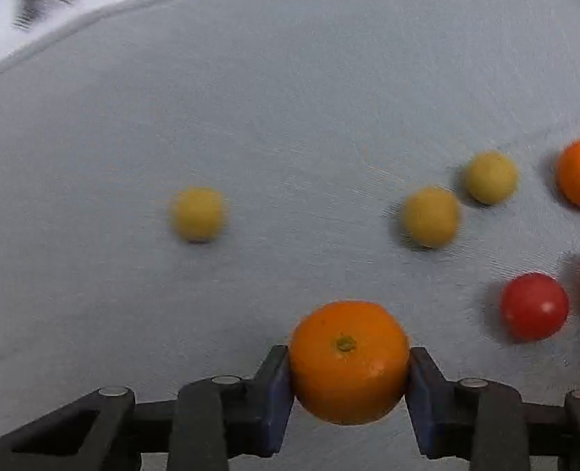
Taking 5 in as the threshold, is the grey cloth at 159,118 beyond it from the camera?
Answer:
yes
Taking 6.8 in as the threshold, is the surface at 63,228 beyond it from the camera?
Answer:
yes
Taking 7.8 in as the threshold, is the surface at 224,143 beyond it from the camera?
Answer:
yes
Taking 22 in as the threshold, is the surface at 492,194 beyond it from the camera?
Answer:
no
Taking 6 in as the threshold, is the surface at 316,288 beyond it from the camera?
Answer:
yes
